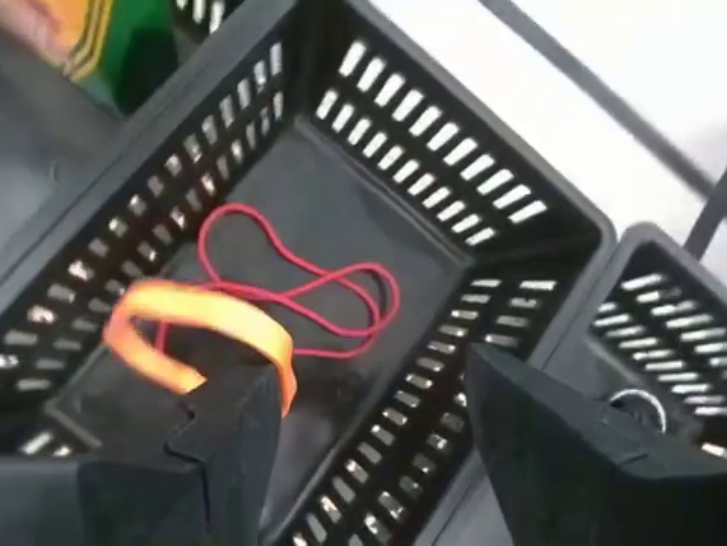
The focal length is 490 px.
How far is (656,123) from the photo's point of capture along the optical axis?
22.7 cm

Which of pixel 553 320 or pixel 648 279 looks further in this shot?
pixel 648 279

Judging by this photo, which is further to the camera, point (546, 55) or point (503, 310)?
point (546, 55)

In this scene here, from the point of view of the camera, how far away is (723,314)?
0.152m

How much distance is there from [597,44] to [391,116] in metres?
0.134

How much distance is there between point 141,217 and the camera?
0.405 ft

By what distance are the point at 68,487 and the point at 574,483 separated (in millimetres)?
64

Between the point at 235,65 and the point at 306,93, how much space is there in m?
0.043

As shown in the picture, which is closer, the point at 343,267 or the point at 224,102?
the point at 224,102

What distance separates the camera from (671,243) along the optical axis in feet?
0.476

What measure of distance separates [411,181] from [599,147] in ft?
0.332

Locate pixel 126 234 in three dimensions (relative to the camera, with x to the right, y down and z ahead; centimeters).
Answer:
(-6.0, -1.0, 12.2)

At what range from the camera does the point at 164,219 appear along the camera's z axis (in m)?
0.135

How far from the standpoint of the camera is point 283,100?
15.4cm

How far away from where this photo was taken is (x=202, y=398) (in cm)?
7.3

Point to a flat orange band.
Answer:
(205, 310)

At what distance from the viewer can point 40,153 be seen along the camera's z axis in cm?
15.0

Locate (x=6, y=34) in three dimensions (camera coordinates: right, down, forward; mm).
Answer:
(-114, -76, 150)
